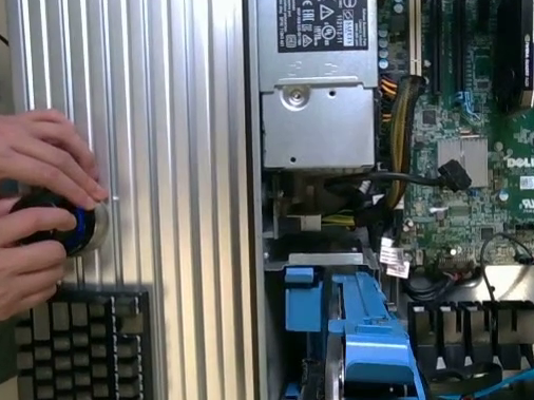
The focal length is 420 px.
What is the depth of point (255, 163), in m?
0.23
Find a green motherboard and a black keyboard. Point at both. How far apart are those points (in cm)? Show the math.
Green motherboard: at (520, 197), depth ≈ 37.5 cm
Black keyboard: at (83, 351), depth ≈ 38.9 cm
Offset across the image ≈ 43.1 cm
Depth offset = 38.9 - 37.5 = 1.4 cm
Distance = sqrt(offset across the image^2 + depth offset^2) = sqrt(43.1^2 + 1.4^2) = 43.1 cm
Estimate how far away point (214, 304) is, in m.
0.42
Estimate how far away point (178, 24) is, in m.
0.40
